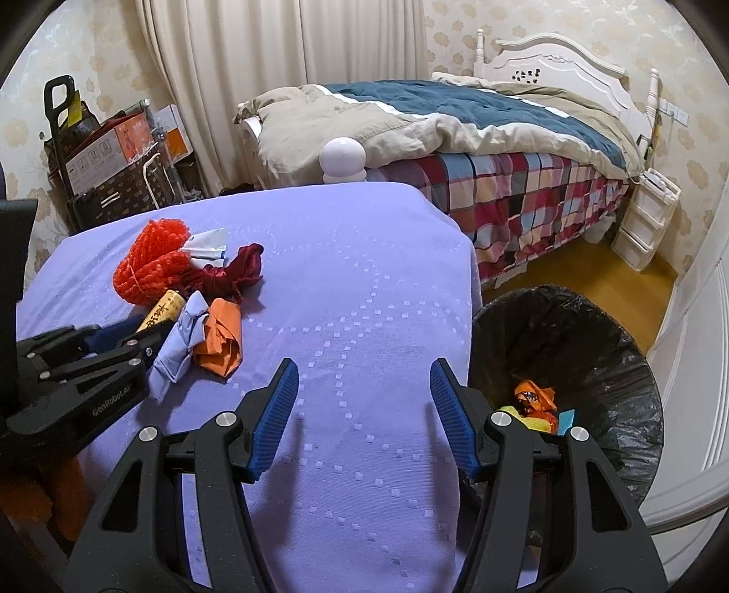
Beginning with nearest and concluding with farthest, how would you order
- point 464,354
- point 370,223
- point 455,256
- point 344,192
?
point 464,354 < point 455,256 < point 370,223 < point 344,192

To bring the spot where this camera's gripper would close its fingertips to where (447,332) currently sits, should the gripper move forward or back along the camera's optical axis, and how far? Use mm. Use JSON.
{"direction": "forward", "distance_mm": 35}

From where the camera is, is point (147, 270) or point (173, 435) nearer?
point (173, 435)

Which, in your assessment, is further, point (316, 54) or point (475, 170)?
point (316, 54)

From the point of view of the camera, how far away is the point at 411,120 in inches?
14.87

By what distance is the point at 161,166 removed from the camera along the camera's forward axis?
3.314 feet

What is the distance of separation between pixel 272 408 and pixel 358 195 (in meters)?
0.246

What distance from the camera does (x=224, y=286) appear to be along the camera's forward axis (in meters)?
0.184

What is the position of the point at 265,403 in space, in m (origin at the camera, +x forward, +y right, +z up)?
(0.084, -0.033, -0.036)

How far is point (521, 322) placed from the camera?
0.946 feet

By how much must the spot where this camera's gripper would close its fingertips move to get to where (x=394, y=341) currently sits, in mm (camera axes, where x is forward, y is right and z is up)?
(27, 16, 10)

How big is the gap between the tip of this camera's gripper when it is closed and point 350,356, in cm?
2.4

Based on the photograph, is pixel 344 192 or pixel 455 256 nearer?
pixel 455 256

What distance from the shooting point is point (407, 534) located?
0.275 ft

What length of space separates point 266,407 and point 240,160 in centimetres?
201.9

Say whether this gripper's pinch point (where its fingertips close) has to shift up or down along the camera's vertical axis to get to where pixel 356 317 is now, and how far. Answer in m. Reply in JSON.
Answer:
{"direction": "up", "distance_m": 0.022}

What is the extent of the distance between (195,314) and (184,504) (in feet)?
0.364

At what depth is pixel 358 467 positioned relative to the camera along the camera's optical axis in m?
0.108

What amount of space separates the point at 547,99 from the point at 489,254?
4.605 feet

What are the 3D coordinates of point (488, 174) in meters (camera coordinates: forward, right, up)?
(0.484, 0.245, 0.238)

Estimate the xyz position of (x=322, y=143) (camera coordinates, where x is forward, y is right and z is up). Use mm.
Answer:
(388, -66, 232)

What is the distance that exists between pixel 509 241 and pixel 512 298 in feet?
1.509

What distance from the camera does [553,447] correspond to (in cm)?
6.3

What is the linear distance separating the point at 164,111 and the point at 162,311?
168.5cm

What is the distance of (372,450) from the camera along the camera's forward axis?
11.4cm

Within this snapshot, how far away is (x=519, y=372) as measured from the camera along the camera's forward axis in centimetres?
33.0

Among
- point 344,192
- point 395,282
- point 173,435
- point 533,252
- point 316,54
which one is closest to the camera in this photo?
point 173,435
